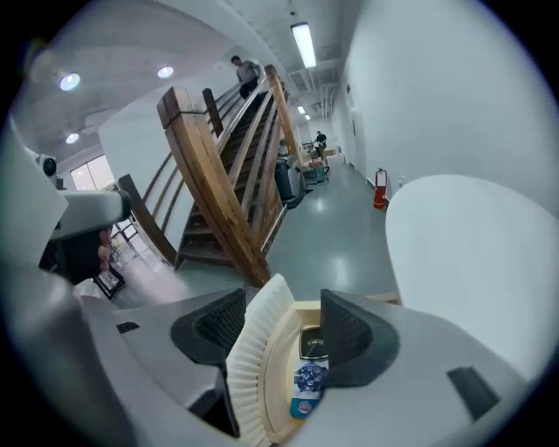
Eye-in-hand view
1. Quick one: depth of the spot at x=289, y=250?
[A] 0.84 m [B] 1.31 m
[B] 1.31 m
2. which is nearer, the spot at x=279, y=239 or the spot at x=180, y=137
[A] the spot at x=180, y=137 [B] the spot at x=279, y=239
[A] the spot at x=180, y=137
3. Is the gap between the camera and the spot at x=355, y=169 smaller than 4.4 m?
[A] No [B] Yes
[B] Yes
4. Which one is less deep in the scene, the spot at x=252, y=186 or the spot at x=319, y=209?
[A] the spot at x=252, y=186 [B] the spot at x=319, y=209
[A] the spot at x=252, y=186
